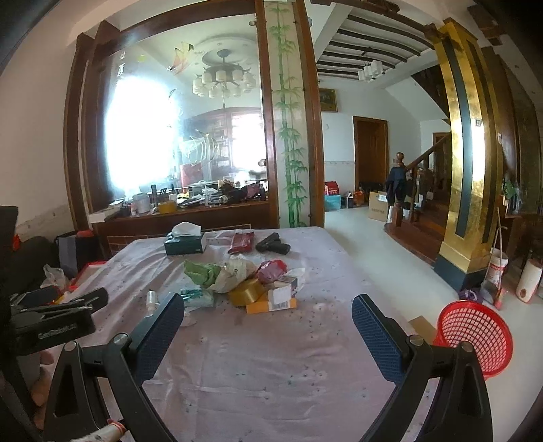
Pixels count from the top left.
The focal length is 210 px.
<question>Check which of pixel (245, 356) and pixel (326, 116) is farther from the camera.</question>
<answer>Between pixel (245, 356) and pixel (326, 116), the object deeper in the scene is pixel (326, 116).</answer>
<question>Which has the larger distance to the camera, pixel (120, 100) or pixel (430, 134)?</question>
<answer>As for pixel (120, 100) and pixel (430, 134), the farther away is pixel (430, 134).</answer>
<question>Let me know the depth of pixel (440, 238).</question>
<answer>Pixel (440, 238) sits 6.3 feet from the camera.</answer>
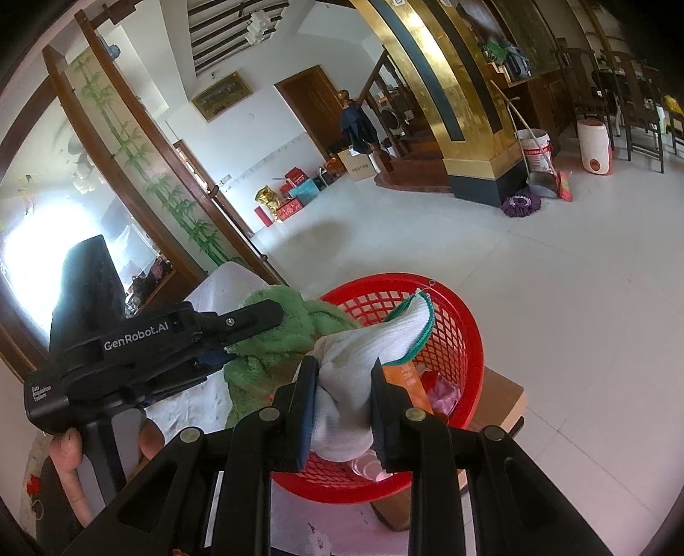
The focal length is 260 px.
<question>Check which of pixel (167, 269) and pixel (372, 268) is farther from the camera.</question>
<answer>Between pixel (167, 269) and pixel (372, 268), the object deeper in the scene is pixel (372, 268).</answer>
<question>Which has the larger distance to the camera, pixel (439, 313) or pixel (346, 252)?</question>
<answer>As for pixel (439, 313) and pixel (346, 252), the farther away is pixel (346, 252).</answer>
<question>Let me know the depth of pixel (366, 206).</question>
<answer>Pixel (366, 206) sits 8.7 feet from the camera.</answer>
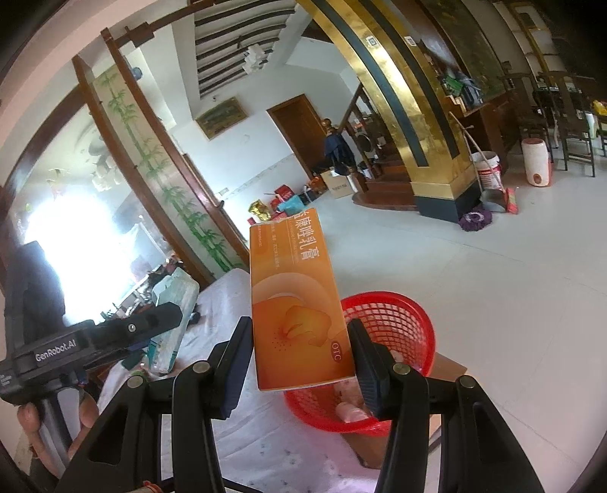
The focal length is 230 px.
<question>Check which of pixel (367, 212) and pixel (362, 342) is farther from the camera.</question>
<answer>Between pixel (367, 212) and pixel (362, 342), the object deeper in the scene is pixel (367, 212).</answer>
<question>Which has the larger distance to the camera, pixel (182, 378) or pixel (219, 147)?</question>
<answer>As for pixel (182, 378) and pixel (219, 147), the farther away is pixel (219, 147).</answer>
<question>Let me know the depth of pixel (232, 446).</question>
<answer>Pixel (232, 446) sits 0.8 feet from the camera.</answer>
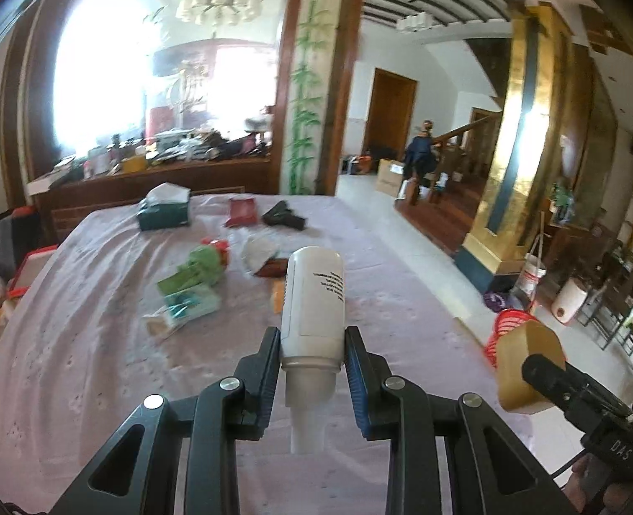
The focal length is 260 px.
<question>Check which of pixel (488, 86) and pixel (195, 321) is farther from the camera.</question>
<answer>Between pixel (488, 86) and pixel (195, 321), the object deeper in the scene is pixel (488, 86).</answer>
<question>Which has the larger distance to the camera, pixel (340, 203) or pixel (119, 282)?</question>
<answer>As for pixel (340, 203) and pixel (119, 282), the farther away is pixel (340, 203).</answer>
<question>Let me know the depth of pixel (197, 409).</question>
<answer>Pixel (197, 409) sits 0.2 feet from the camera.</answer>
